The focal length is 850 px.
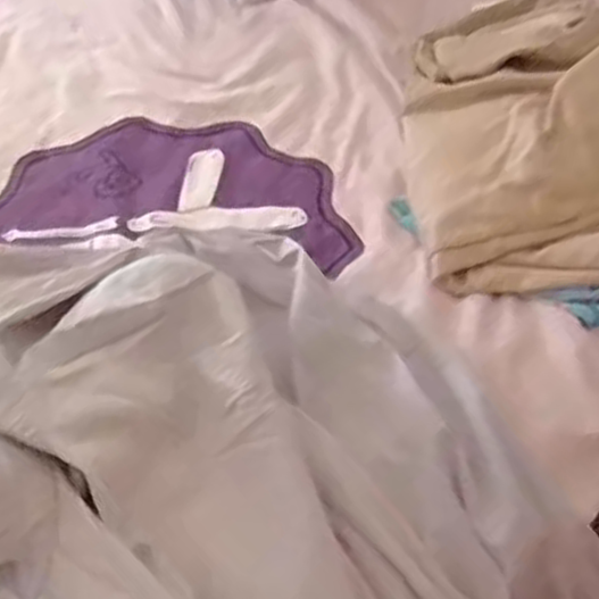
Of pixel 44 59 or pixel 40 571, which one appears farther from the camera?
pixel 44 59

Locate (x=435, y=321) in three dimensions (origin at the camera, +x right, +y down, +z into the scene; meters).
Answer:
(0.100, 0.016, 0.612)

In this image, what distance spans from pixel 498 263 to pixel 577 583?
251 mm

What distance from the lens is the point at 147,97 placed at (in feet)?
2.698

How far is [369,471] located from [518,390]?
0.419 ft

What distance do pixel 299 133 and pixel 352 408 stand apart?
1.107 feet

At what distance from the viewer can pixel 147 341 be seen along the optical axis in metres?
0.528

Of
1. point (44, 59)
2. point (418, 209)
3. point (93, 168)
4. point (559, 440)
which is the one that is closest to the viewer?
point (559, 440)

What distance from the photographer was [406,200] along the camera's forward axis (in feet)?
2.306

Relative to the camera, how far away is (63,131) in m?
0.792

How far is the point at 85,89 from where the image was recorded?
83.5 cm

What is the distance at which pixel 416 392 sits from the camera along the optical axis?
1.805 feet

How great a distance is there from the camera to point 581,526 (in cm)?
50.5

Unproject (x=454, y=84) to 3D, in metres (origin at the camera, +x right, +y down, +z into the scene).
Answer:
(0.137, -0.189, 0.750)

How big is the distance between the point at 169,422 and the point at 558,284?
12.15 inches

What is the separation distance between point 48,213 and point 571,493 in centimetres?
47.5

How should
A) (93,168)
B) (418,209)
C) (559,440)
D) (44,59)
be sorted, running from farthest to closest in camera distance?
1. (44,59)
2. (93,168)
3. (418,209)
4. (559,440)

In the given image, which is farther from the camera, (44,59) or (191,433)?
(44,59)

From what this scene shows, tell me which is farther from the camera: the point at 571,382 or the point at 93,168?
the point at 93,168

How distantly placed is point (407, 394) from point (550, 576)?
0.145 m

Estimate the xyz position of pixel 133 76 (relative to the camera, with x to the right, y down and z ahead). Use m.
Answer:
(-0.157, -0.213, 0.847)

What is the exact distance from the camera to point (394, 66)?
829 mm

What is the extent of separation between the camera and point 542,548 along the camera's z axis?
1.614 feet
